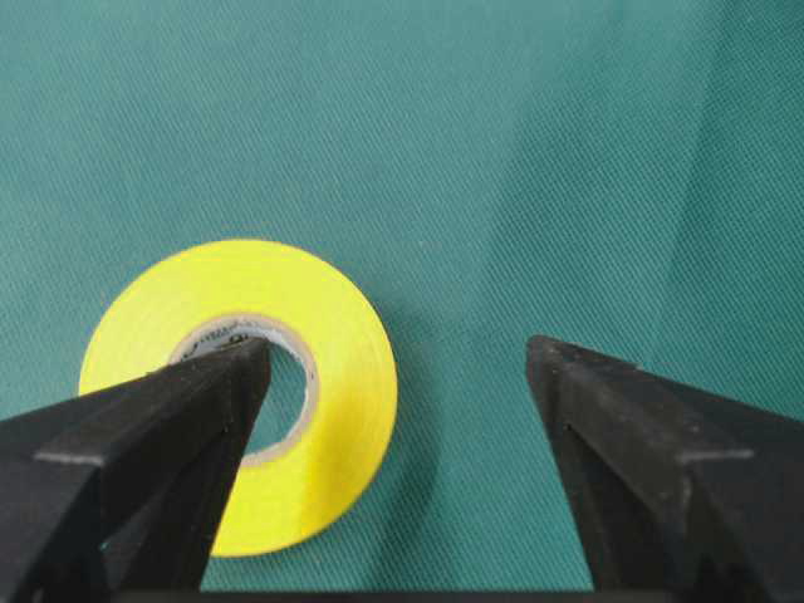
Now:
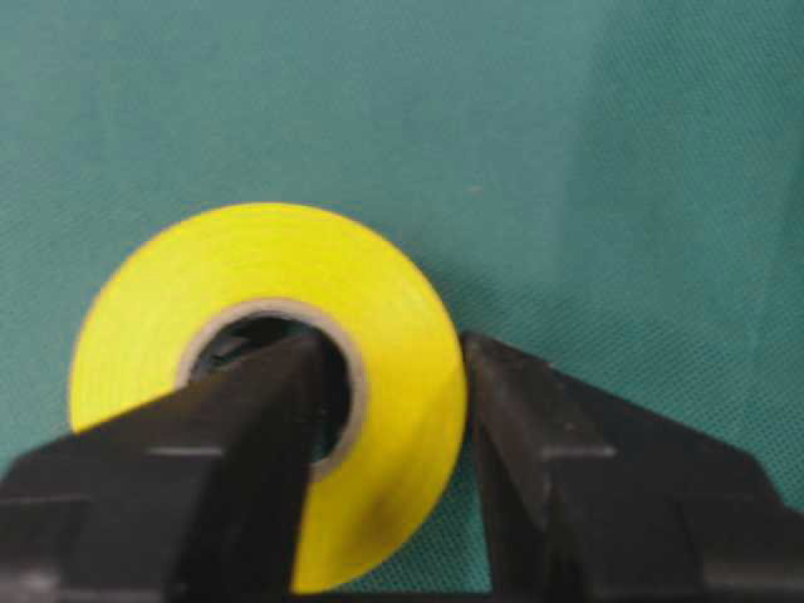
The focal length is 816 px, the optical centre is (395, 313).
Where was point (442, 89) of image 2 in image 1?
[396, 166]
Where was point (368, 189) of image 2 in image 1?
[336, 241]
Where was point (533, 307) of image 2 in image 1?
[468, 336]
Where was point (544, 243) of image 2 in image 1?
[477, 285]
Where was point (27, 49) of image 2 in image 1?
[72, 132]
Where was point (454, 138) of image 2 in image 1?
[404, 203]
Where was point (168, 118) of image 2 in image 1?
[179, 185]
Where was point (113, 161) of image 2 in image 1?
[134, 217]
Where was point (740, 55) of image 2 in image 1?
[631, 143]
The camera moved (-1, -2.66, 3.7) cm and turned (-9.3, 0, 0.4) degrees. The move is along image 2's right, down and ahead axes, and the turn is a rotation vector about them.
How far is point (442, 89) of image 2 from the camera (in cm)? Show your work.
Same point in image 1: (396, 166)
Lens distortion: small
Without the rotation = (396, 166) rotated by (9.3, 0, -0.4) degrees = (394, 24)
Shift in y = 24 - 89 = -65 px
Pixels from centre = 24 - 313 = -289 px
Depth = (focal length * move down - pixels from centre * move ahead) / shift = (816 * (-2.66) - (-289) * 3.7) / (-65) = (-2170.56 - (-1069.3)) / (-65) = -1101.26 / (-65) = 16.9 cm
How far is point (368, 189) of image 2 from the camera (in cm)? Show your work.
Same point in image 1: (336, 241)
Lens distortion: small
Without the rotation = (336, 241) rotated by (9.3, 0, -0.4) degrees = (333, 105)
Shift in y = 105 - 189 = -84 px
Pixels from centre = 105 - 313 = -208 px
Depth = (focal length * move down - pixels from centre * move ahead) / shift = (816 * (-2.66) - (-208) * 3.7) / (-84) = (-2170.56 - (-769.6)) / (-84) = -1400.96 / (-84) = 16.7 cm
